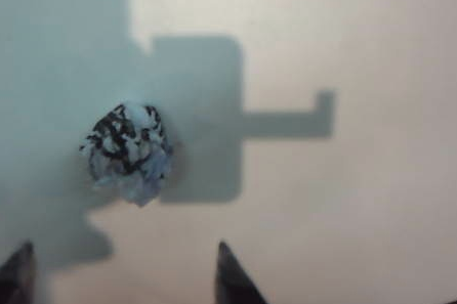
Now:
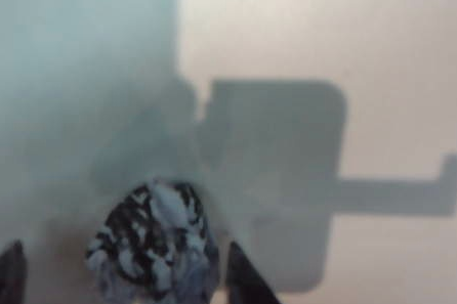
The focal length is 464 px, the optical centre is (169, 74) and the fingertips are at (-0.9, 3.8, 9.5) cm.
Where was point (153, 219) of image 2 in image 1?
[126, 119]
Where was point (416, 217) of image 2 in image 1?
[303, 139]
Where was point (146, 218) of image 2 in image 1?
[121, 118]
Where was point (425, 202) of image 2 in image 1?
[308, 127]
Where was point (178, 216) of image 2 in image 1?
[144, 121]
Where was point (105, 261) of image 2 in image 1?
[93, 148]
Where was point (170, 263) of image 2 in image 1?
[137, 143]
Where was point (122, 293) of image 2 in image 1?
[104, 170]
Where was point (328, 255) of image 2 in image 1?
[244, 171]
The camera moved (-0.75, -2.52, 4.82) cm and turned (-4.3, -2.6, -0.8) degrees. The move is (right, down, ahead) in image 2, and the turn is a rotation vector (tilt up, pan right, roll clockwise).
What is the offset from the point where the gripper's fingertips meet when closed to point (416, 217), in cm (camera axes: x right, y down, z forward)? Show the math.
Same point in image 1: (303, 139)
Lens distortion: small
Corrected for the turn = (303, 139) rotated by (4.3, 2.6, 0.8) degrees = (324, 106)
Shift in y = 106 - 217 = -111 px
Pixels from centre = 106 - 74 = 32 px
Depth = (focal length * move down - pixels from centre * move ahead) / shift = (464 * (-2.52) - 32 * 4.82) / (-111) = (-1169.28 - 154.24) / (-111) = -1323.52 / (-111) = 11.9 cm
Right of the camera = (x - centre x) * depth / focal length = (416 - 169) * 11.9 / 464 = 6.3 cm
Down from the camera = (y - centre y) * depth / focal length = (217 - 74) * 11.9 / 464 = 3.7 cm
Offset = (right, down, depth) - fingertips = (6.3, 3.7, 11.9) - (-0.9, 3.8, 9.5) = (7.2, -0.1, 2.4) cm
Between the fingers? no
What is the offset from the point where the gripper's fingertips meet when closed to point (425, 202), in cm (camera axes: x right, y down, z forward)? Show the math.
Same point in image 1: (308, 127)
Lens distortion: small
Corrected for the turn = (308, 127) rotated by (4.3, 2.6, 0.8) degrees = (330, 95)
Shift in y = 95 - 202 = -107 px
Pixels from centre = 95 - 74 = 21 px
Depth = (focal length * move down - pixels from centre * move ahead) / shift = (464 * (-2.52) - 21 * 4.82) / (-107) = (-1169.28 - 101.22) / (-107) = -1270.5 / (-107) = 11.9 cm
Right of the camera = (x - centre x) * depth / focal length = (425 - 169) * 11.9 / 464 = 6.6 cm
Down from the camera = (y - centre y) * depth / focal length = (202 - 74) * 11.9 / 464 = 3.3 cm
Offset = (right, down, depth) - fingertips = (6.6, 3.3, 11.9) - (-0.9, 3.8, 9.5) = (7.5, -0.5, 2.4) cm
Between the fingers? no
